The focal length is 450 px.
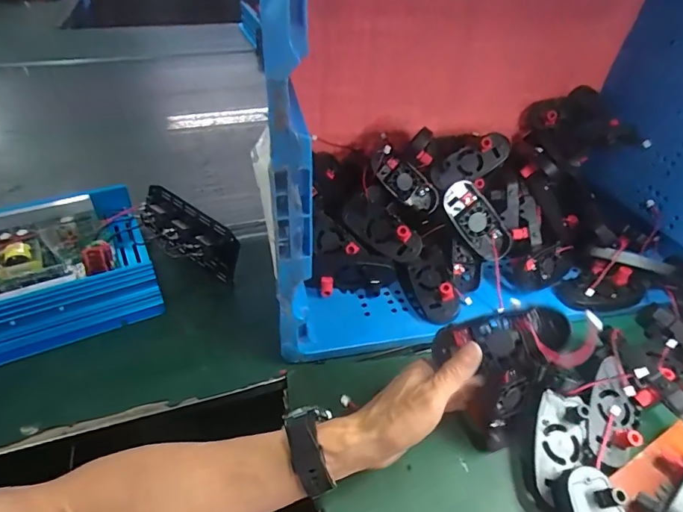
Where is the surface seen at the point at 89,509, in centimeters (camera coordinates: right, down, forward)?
(-19.4, 19.6, 34.9)

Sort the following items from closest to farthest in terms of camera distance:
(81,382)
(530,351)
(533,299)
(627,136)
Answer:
(530,351), (81,382), (533,299), (627,136)

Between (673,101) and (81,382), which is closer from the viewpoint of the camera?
(81,382)

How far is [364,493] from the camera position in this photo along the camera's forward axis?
1.387 feet

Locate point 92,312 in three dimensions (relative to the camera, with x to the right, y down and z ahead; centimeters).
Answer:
(-29.6, 6.7, 53.7)

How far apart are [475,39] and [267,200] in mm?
372

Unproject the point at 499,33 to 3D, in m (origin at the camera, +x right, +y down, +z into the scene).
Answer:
(0.197, -0.278, 0.565)

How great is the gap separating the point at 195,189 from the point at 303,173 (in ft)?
1.586

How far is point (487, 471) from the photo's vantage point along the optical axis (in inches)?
17.38

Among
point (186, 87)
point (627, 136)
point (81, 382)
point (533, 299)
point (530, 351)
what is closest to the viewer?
point (530, 351)

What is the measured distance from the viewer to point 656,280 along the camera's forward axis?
617 mm

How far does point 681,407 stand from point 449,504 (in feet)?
0.821

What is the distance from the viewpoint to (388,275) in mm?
582

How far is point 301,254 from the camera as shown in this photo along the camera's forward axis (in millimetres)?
427

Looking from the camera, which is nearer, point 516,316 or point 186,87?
point 516,316

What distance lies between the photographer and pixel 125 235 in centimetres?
65.1

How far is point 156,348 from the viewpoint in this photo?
54.5cm

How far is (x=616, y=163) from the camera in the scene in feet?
2.255

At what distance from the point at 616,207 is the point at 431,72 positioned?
1.163ft

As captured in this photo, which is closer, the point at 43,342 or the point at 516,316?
the point at 516,316

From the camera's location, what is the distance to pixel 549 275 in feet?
1.972

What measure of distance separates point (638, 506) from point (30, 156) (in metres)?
1.126

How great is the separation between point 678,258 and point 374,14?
1.684 feet
